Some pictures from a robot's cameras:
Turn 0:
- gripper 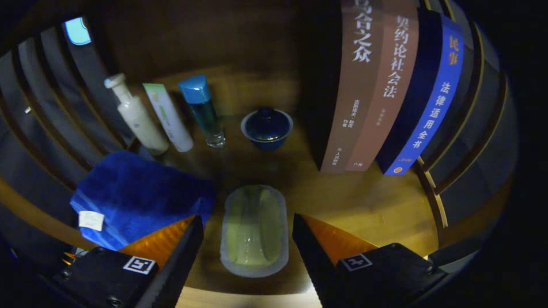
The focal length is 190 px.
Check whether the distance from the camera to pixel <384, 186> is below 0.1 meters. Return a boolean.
false
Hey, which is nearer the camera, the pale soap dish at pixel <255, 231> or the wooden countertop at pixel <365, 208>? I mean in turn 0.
the pale soap dish
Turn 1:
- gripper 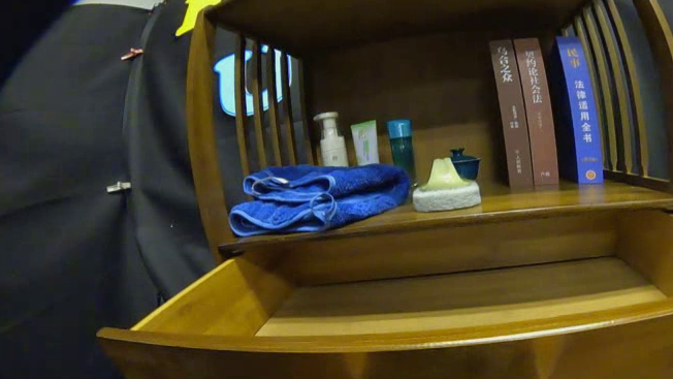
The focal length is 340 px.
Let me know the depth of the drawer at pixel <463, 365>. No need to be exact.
about 0.10 meters
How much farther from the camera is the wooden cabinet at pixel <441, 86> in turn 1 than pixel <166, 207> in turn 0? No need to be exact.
0.45 meters
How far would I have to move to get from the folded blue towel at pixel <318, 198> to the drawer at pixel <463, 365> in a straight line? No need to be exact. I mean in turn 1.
about 0.27 meters
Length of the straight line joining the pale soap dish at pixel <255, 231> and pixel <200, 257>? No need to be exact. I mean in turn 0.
about 0.08 meters
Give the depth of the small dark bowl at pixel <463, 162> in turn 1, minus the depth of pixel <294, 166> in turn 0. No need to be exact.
0.22 meters
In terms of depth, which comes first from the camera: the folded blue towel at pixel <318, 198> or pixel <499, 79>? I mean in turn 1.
the folded blue towel at pixel <318, 198>
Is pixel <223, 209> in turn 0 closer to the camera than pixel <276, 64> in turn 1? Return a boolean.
true
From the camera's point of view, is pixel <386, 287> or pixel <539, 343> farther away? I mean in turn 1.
pixel <386, 287>
